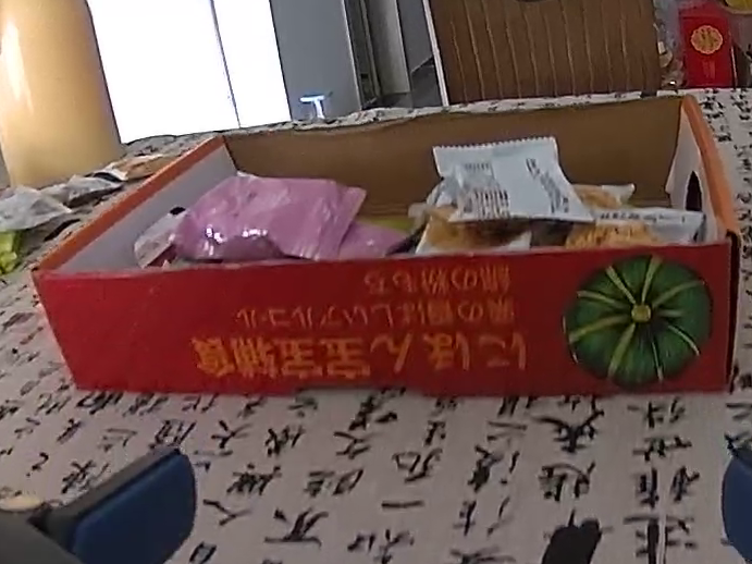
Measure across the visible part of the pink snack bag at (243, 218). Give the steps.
Actual size ≈ 8.9 cm
Edge pixels: (182, 218), (355, 218)
Apparent size = 355 − 182 = 173 px
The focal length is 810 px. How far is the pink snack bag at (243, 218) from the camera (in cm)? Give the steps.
Distance from the camera = focal length × actual size / apparent size = 810 × 8.9 / 173 = 41.7 cm
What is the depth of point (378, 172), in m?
0.55
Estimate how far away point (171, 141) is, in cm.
89.4
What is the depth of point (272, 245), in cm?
37.9
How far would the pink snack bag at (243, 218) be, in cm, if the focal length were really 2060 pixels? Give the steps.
Distance from the camera = focal length × actual size / apparent size = 2060 × 8.9 / 173 = 106.0 cm
